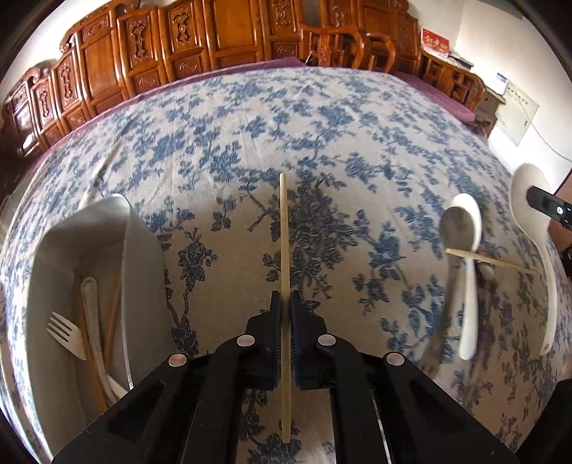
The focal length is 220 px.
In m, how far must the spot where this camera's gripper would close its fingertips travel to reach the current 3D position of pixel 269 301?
0.012

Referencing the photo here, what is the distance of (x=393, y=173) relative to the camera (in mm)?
204

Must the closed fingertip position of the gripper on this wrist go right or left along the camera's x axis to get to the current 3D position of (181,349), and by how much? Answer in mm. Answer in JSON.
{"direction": "left", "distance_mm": 67}

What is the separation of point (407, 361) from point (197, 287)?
0.431 feet

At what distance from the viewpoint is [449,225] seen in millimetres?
162

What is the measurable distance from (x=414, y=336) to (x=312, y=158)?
184 mm

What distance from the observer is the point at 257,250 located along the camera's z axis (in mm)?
156

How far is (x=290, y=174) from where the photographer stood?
0.196 m

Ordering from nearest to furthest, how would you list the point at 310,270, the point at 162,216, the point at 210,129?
1. the point at 310,270
2. the point at 162,216
3. the point at 210,129

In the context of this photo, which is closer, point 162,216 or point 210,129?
point 162,216

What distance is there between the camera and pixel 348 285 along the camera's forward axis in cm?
14.3

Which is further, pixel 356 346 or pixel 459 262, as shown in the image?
pixel 459 262

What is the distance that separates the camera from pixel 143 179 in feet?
0.654

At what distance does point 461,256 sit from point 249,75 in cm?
50.1

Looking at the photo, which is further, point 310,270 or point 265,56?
point 265,56

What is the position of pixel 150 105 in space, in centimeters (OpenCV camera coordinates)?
(-27.5, -28.0, 32.0)

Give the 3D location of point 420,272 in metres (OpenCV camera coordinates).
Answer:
(0.105, 0.023, 0.147)

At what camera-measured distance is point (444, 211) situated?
0.181 meters

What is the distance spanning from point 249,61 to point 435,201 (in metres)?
1.082

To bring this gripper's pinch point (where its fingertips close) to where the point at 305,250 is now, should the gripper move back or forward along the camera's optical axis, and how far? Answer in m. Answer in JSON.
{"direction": "forward", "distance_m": 0.026}

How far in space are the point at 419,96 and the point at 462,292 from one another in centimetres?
50.2

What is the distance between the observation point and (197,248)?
15.7cm

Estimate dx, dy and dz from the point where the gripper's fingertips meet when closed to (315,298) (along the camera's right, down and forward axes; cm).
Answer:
(1.9, 0.1, 0.8)

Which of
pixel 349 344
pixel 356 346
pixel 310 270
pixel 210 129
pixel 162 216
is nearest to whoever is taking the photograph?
pixel 349 344

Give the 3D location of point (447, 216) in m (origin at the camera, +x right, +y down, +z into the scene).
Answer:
(0.151, -0.025, 0.164)

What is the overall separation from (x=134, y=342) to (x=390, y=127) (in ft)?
1.165

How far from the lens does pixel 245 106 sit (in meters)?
0.279
